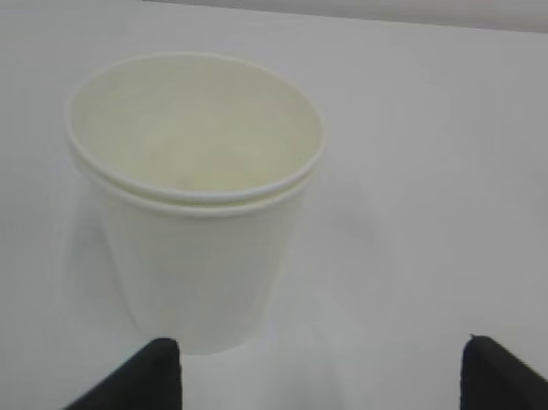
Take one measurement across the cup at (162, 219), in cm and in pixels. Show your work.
Real size: about 9.6 cm
Opposite edges: (131, 311), (219, 57)
Size in the image = sqrt((219 - 131)^2 + (311 - 57)^2) = 269 px
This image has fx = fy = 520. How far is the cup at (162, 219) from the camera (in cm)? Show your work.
Distance = focal length * real size / size in the image = 520 * 9.6 / 269 = 18.6 cm
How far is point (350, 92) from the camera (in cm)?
36.0
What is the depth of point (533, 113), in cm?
37.9
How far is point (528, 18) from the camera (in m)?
0.506
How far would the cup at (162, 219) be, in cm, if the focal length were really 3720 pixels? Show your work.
Distance = focal length * real size / size in the image = 3720 * 9.6 / 269 = 132.8 cm
